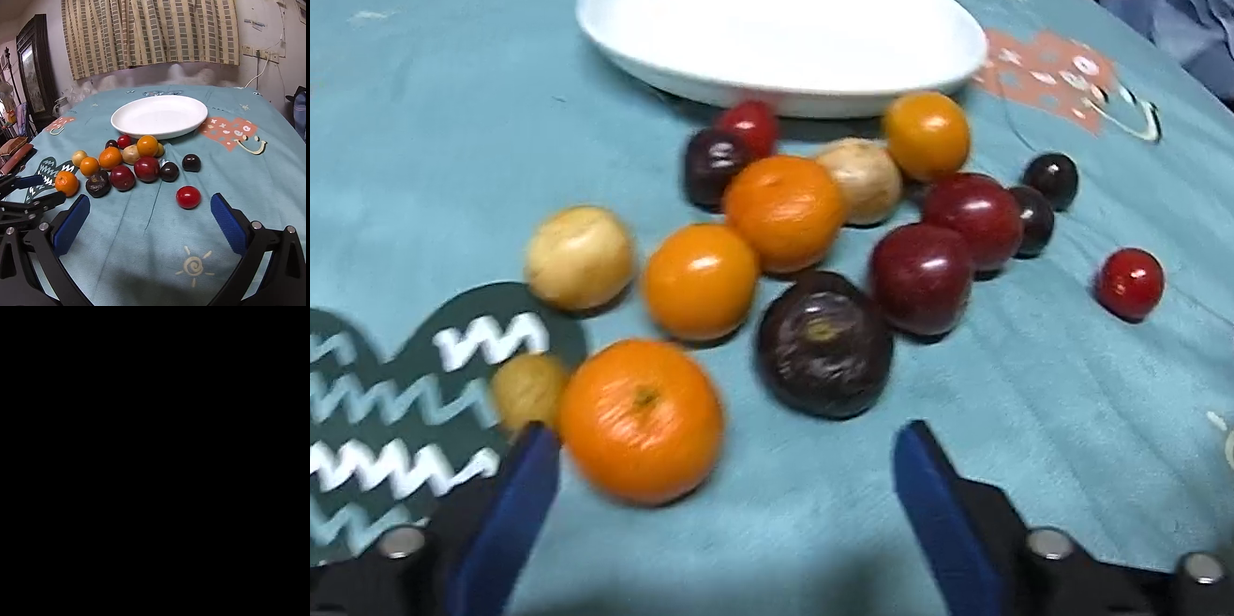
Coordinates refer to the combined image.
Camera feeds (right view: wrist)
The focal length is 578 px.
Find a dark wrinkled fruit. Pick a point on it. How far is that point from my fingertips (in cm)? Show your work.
Where the fingertips would meet: pixel (722, 428), depth ≈ 13.1 cm
Dark wrinkled fruit: pixel (824, 344), depth ≈ 17.5 cm
Forward = object depth − fingertip depth = 17.5 − 13.1 = 4.4 cm
Right of the fingertips ≈ 3.1 cm
Down from the fingertips ≈ -1.4 cm
Distance = √(forward² + right² + down²) = √(4.4² + 3.1² + (-1.4)²) = 5.6 cm
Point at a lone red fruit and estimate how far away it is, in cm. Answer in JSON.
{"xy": [1130, 283], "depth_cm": 19.7}
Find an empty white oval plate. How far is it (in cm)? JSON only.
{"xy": [781, 30], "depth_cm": 36.3}
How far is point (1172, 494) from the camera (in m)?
0.148
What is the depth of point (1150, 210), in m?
0.256
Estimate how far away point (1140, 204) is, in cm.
26.0
